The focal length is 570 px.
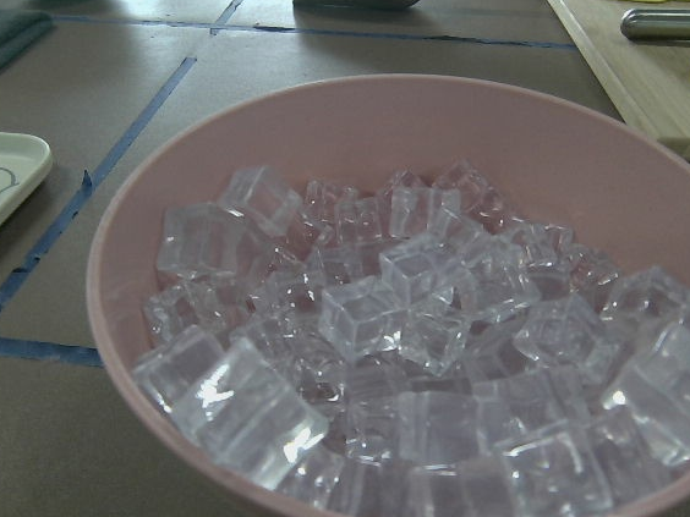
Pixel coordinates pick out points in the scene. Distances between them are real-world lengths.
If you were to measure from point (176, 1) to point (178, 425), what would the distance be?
1.926ft

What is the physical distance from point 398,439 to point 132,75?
1.387 ft

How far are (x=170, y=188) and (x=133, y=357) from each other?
8.1 centimetres

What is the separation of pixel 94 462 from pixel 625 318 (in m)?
0.200

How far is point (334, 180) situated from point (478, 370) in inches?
4.52

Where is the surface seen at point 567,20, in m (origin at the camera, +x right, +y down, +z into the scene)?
(0.213, -0.229, 0.544)

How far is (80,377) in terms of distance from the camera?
24.9 cm

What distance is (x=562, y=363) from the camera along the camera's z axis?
180mm

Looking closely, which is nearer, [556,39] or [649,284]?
[649,284]

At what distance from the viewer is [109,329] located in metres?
0.148

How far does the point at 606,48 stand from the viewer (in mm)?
476

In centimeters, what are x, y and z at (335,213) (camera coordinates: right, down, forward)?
(-0.4, -2.0, 24.7)

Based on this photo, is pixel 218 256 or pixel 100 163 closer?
pixel 218 256

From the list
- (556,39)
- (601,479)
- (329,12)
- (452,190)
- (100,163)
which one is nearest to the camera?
(601,479)

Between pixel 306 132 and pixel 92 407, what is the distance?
14.8 centimetres

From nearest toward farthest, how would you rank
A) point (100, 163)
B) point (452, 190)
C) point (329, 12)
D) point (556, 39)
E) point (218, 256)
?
1. point (218, 256)
2. point (452, 190)
3. point (100, 163)
4. point (556, 39)
5. point (329, 12)

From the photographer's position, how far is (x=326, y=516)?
111mm

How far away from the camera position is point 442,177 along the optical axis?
10.09 inches

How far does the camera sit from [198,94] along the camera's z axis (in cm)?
45.1

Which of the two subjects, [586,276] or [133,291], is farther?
[586,276]

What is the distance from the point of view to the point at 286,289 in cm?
21.8

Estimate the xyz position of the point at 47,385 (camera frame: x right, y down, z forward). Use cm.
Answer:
(-12.8, 5.5, 24.6)

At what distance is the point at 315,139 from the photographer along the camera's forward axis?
0.835 ft
